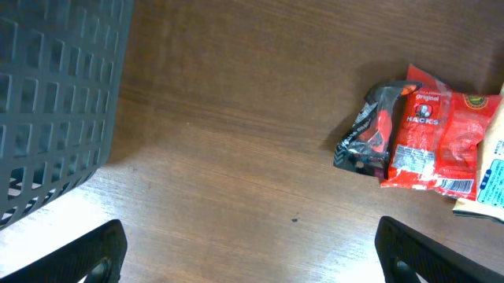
Operator: how far left-right is the barcode relative to the hand
Robot: 10.4 inches to the right.
Operator: The barcode: how far in front of the fingers, along the direction the hand points?
Robot: 7.6 inches.
